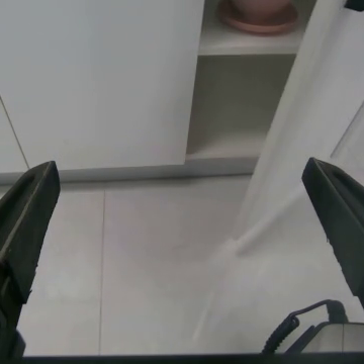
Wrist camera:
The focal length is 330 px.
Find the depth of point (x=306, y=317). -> Approx. 73.2 cm
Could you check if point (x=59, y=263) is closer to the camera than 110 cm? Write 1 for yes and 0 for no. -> 1
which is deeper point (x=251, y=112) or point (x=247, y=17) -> Point (x=251, y=112)
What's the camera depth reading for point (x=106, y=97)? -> Approx. 67.4 cm
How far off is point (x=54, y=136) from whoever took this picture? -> Approx. 72.7 cm
